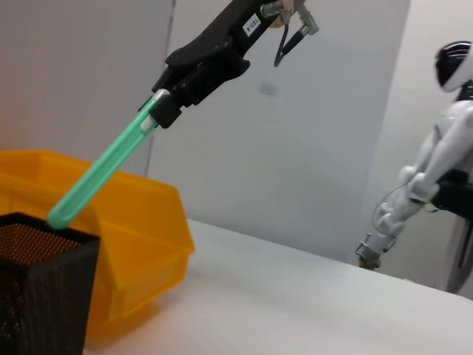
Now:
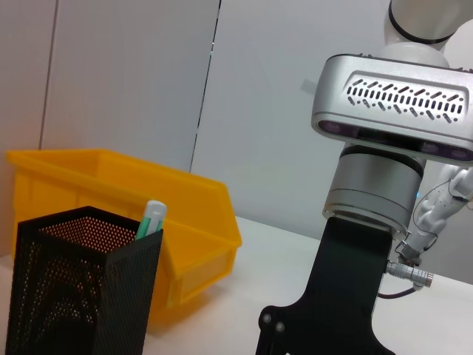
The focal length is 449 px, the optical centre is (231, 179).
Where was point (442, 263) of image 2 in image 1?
[401, 264]
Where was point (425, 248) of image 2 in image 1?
[384, 250]
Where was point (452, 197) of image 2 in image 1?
[410, 199]
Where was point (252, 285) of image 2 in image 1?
[206, 293]
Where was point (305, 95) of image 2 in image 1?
[263, 97]
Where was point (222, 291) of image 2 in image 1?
[174, 300]
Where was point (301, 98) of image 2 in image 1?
[260, 100]
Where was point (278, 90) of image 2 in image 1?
[237, 92]
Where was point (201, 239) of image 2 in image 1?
[151, 245]
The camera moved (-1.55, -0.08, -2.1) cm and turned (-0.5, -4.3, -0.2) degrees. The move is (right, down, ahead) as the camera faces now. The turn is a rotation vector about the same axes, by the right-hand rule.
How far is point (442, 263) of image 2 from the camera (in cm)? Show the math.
Match in image 1: (401, 264)
Lens distortion: small
With the camera's turn undone = (401, 264) rotated by (0.5, 4.3, 0.2) degrees = (440, 263)
Parallax in x = 440 - 442 = -2 px, too small to triangulate
Estimated depth ~ 221.4 cm
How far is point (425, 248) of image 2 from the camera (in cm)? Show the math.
Match in image 1: (384, 250)
Lens distortion: small
With the camera's turn undone = (384, 250) rotated by (0.5, 4.3, 0.2) degrees = (422, 249)
Parallax in x = 422 - 425 = -3 px, too small to triangulate
Estimated depth ~ 192.6 cm
